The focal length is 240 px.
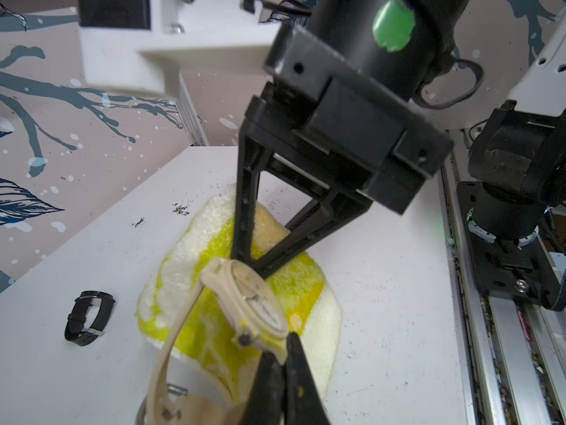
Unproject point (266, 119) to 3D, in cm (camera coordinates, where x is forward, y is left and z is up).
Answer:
(9.2, 0.6, 3.4)

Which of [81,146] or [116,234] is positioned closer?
[116,234]

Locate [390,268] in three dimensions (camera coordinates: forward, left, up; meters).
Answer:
(0.317, -0.142, -0.069)

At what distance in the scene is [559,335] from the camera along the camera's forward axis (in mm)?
228

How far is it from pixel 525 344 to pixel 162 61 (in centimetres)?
35.7

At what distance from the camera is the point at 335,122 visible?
0.07m

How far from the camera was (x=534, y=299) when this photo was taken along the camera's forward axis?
25.0cm

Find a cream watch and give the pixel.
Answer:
[255,305]

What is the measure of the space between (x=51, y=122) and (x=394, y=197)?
702 mm

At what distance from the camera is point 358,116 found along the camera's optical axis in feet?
0.23

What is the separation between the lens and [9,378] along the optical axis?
306 mm

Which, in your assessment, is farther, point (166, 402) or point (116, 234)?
point (116, 234)

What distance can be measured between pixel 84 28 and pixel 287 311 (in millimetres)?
144

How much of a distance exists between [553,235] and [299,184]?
15.18 inches

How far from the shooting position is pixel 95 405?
26.4 cm

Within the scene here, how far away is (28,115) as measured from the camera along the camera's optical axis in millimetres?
470

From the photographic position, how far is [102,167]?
0.60 meters

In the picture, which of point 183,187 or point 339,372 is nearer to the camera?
point 339,372
